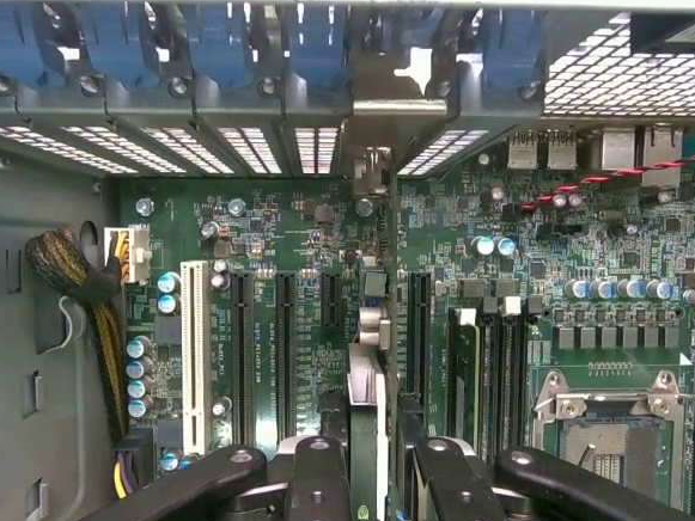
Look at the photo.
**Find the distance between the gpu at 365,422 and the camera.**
13.3 cm

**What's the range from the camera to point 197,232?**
21.5 cm

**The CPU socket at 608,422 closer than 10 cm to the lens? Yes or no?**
No

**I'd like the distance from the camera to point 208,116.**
11.3 cm

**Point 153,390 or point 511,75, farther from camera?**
Point 153,390

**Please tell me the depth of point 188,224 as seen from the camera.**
21.5 cm

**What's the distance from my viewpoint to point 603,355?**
22.8 cm

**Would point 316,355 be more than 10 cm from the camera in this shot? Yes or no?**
Yes

